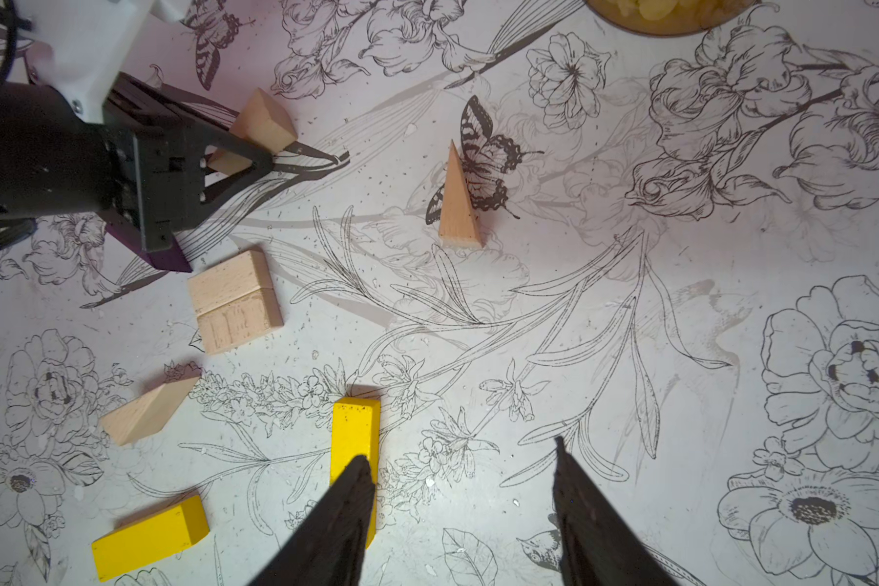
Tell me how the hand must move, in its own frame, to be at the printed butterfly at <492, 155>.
Right: 20 millimetres; up: 61 millimetres; forward: 188 millimetres
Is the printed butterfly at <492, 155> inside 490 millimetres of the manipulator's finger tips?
Yes
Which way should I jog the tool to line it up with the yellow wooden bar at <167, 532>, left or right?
left
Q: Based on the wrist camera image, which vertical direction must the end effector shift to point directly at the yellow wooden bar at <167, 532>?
down
